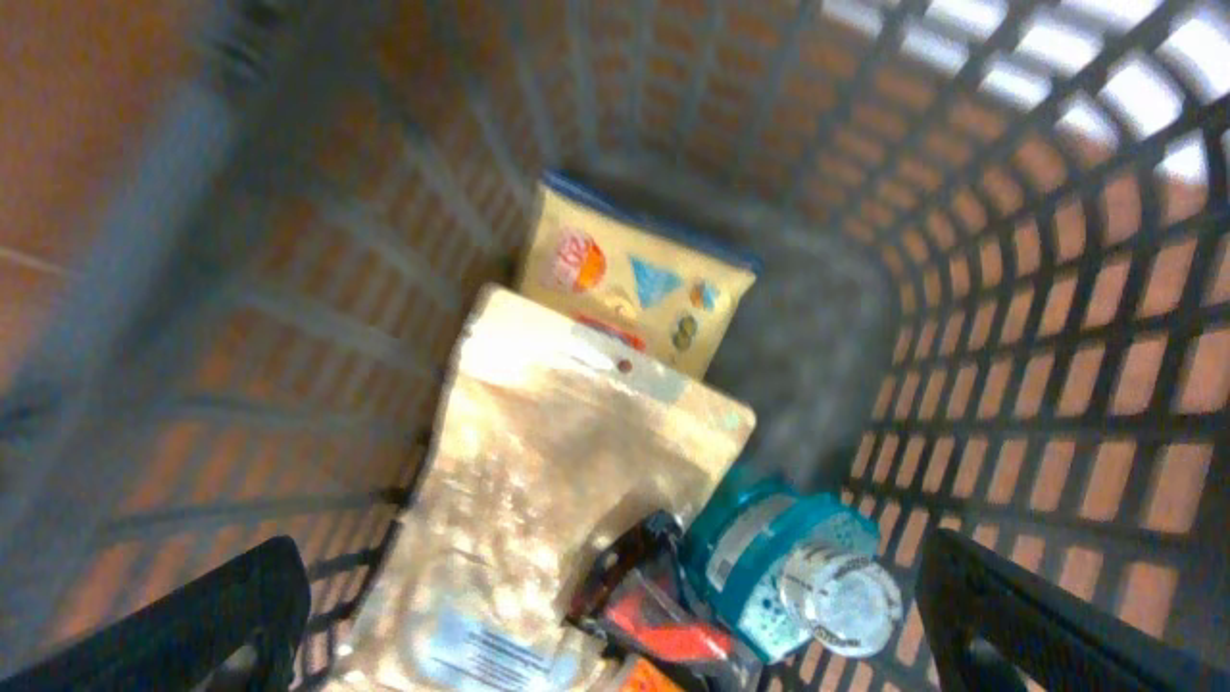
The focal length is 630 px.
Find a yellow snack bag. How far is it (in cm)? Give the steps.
Pixel: (642, 287)
Edges: (533, 235), (729, 320)
Size in the image = sqrt((729 - 533)**2 + (320 - 235)**2) = 214 px
Physical size ~ 12.7 cm
Distance from the camera = focal length * physical size / size in the image = 630 * 12.7 / 214 = 37.4 cm
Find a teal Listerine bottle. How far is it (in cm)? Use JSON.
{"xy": [788, 577], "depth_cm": 25.4}
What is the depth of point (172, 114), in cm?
14.9
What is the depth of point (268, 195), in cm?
17.6
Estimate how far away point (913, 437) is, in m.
0.315
